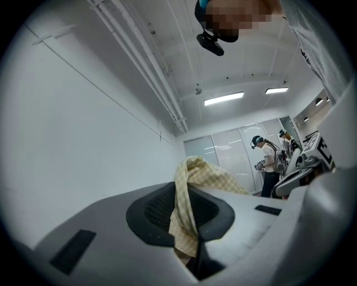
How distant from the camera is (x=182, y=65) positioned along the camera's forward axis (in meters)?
1.866

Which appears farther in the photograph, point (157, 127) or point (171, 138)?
point (171, 138)

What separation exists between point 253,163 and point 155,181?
10.299 ft

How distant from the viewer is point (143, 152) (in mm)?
1285

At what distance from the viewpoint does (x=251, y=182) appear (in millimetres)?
2139

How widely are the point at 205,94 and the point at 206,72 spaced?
73.8cm

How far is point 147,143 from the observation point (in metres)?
1.441

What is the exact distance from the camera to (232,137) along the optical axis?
2.744m

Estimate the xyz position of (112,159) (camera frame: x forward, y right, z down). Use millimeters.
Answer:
(753, -684, 170)

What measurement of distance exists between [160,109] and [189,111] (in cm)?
142.0

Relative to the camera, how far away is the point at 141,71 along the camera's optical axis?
1.036 metres

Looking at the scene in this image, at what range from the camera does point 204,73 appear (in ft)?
6.770

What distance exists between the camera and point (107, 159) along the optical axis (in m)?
0.696

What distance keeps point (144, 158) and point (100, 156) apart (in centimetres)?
69.9

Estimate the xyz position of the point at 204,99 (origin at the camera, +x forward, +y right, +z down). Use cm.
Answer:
(277.7, 94.9, -157.6)

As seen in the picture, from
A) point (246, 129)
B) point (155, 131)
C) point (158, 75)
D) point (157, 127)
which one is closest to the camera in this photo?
point (158, 75)

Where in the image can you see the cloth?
(183, 218)

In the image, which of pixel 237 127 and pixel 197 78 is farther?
pixel 237 127
